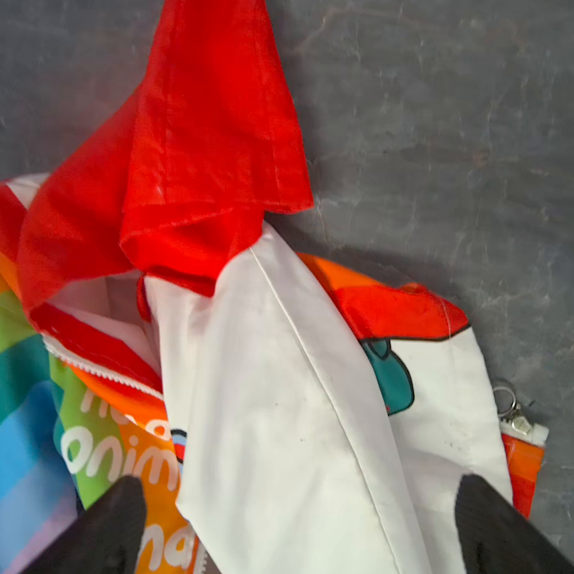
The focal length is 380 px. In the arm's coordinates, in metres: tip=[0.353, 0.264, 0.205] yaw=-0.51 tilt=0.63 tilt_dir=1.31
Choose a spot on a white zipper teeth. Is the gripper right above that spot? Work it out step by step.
White zipper teeth: pixel (58, 351)
Going straight down, the gripper lands at: (332, 405)
Error right in the picture ~ -0.155 m
Error up in the picture ~ 0.029 m
Picture right, in the arm's axes = (cos(yaw), sin(yaw)) = (cos(-0.51), sin(-0.51)) = (0.873, -0.488)
Picture up, in the arm's axes = (-sin(yaw), cos(yaw)) = (0.488, 0.873)
Move = error right * picture right + error up * picture up = -0.155 * (0.873, -0.488) + 0.029 * (0.488, 0.873) = (-0.121, 0.101) m
New position = tip + move = (0.353, 0.264) + (-0.121, 0.101) = (0.232, 0.365) m
Length of the move = sqrt((-0.121)**2 + 0.101**2) = 0.158 m
Lined up (within 0.02 m)? 0.158 >= 0.02, so no
